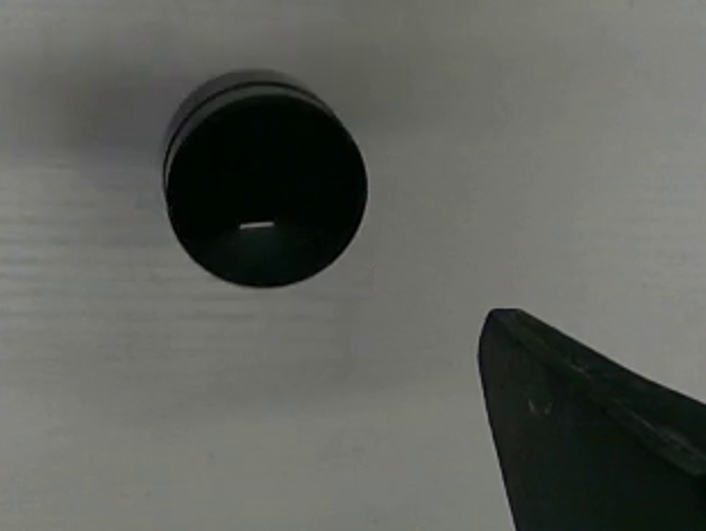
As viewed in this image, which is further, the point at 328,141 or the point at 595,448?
the point at 328,141

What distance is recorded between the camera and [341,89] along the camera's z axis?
0.709ft

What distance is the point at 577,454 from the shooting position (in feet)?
0.369

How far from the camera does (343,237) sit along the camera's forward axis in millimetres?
196

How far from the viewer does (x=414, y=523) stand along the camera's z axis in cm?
26.9

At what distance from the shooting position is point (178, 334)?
0.755 feet

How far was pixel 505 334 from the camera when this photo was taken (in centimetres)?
14.1

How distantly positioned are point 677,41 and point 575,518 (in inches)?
6.20

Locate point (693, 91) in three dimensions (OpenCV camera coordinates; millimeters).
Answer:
(87, -45, 238)

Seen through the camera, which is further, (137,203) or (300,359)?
(300,359)

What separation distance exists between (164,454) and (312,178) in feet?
0.322

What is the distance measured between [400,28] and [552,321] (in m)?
0.093

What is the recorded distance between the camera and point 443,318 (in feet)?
0.807

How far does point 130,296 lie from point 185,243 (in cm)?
4.2

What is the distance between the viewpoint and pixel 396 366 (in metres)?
0.248

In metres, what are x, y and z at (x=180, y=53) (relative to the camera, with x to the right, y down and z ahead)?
(-0.041, -0.050, 0.204)

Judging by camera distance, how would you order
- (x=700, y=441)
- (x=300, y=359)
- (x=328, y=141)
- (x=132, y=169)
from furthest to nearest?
(x=300, y=359)
(x=132, y=169)
(x=328, y=141)
(x=700, y=441)

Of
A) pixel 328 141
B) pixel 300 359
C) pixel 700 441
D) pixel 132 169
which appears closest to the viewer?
pixel 700 441

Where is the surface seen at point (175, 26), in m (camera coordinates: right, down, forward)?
(-0.041, -0.056, 0.201)

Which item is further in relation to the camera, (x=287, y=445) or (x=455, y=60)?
(x=287, y=445)

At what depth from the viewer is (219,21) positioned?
20.3 centimetres

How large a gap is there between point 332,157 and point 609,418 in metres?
0.101

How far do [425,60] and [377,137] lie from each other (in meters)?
0.022
